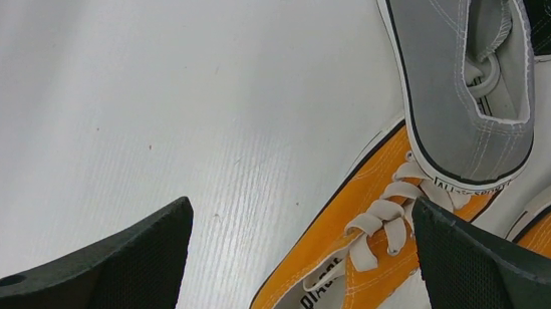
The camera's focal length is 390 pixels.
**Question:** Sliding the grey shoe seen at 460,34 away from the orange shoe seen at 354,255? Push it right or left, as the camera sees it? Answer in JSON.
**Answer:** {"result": "right"}

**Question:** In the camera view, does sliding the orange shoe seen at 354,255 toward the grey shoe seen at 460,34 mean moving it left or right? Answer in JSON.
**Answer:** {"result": "right"}

